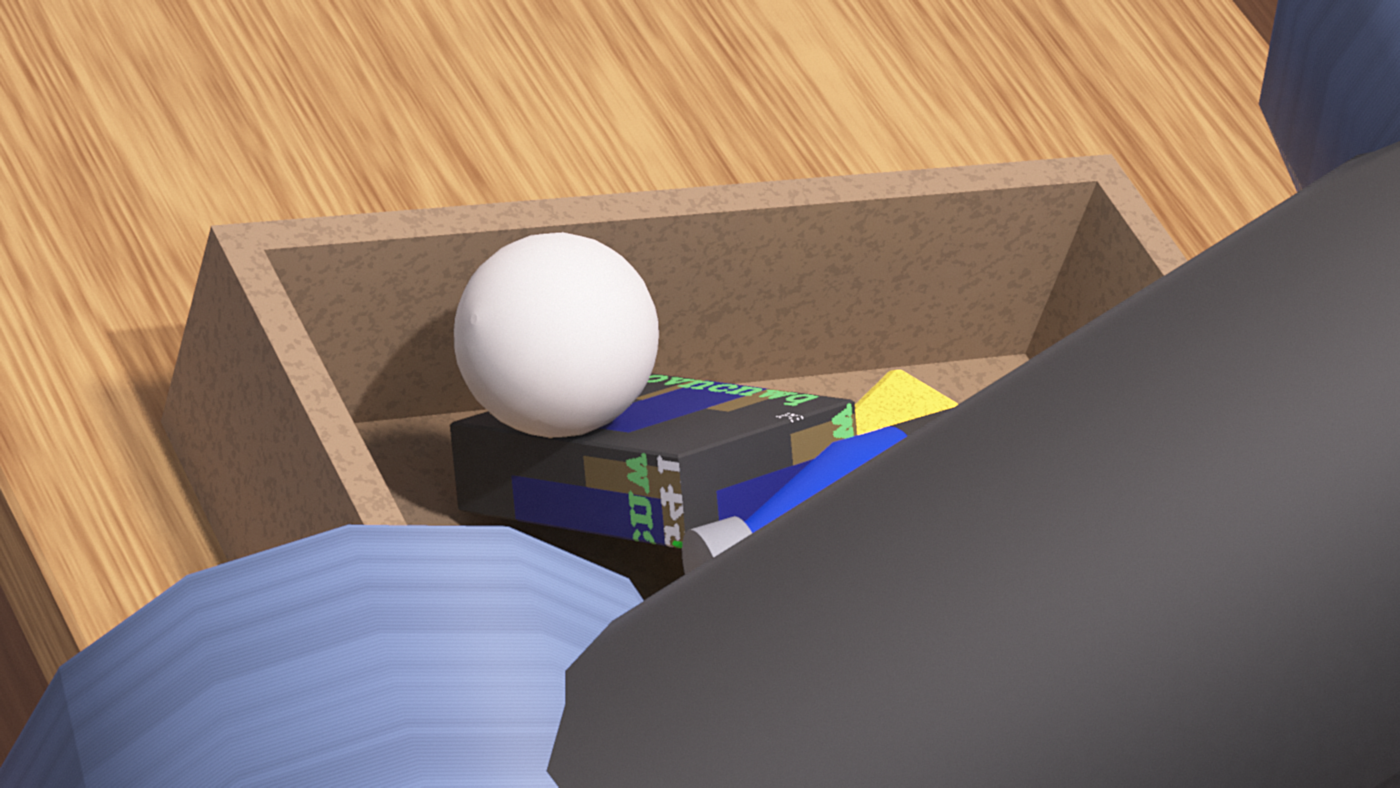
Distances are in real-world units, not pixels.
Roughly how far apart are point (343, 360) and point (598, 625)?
66.8 cm

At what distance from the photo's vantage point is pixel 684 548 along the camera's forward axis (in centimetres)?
121.7

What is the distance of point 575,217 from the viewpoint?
129.1 centimetres

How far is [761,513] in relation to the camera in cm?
121.1

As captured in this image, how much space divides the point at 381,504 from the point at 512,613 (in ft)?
1.855

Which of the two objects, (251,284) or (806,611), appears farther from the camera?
(251,284)

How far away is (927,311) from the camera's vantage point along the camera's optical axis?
138.3 cm

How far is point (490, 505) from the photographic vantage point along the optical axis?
1273 mm

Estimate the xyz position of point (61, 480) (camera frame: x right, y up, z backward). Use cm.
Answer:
(-18.0, -2.4, -126.3)

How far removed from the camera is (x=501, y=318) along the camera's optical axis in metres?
1.219

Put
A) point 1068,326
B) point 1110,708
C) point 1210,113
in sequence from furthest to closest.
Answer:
point 1210,113 > point 1068,326 > point 1110,708

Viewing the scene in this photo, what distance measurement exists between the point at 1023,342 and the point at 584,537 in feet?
0.614

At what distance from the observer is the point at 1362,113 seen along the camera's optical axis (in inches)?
25.50

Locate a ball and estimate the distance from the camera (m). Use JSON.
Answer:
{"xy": [556, 335], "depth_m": 1.215}

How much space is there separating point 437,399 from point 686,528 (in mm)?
128

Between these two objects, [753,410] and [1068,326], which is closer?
[753,410]

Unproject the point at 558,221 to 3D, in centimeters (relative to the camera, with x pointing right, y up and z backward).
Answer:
(-4.1, 5.0, -128.7)

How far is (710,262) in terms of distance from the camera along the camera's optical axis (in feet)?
4.347
